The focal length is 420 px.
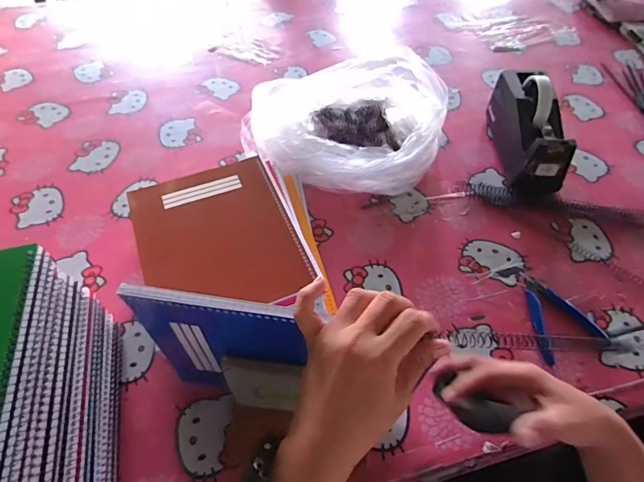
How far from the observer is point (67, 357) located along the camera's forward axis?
1.240 feet

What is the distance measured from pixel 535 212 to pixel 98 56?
3.042 feet

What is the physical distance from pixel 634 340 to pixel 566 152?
0.27 metres

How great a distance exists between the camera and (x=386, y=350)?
0.26 metres

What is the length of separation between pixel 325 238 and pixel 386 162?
150mm

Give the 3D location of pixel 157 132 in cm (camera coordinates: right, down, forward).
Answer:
(-29.2, -19.4, 74.2)

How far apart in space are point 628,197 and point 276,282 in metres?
0.57

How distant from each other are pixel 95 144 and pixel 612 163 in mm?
885

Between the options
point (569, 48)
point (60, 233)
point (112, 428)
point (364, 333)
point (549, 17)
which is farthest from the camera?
point (549, 17)

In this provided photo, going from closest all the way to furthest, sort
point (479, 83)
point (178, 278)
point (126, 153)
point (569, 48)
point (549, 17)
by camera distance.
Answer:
point (178, 278), point (126, 153), point (479, 83), point (569, 48), point (549, 17)

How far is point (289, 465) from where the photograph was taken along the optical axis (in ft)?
0.89

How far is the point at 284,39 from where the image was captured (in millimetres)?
946

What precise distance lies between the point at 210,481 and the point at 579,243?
568mm

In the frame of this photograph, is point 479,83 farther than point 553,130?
Yes

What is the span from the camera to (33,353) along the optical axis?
1.078ft

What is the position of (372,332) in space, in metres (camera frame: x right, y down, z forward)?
(0.033, 0.060, 0.271)

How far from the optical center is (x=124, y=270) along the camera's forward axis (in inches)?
22.64

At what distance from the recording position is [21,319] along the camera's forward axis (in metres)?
0.32

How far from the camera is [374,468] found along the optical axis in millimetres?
428

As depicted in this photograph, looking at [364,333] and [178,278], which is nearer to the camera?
[364,333]

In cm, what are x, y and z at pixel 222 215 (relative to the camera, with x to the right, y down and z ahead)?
(-14.1, -3.6, 58.7)

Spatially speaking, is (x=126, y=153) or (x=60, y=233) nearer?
(x=60, y=233)

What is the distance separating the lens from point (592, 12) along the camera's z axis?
100.6 centimetres
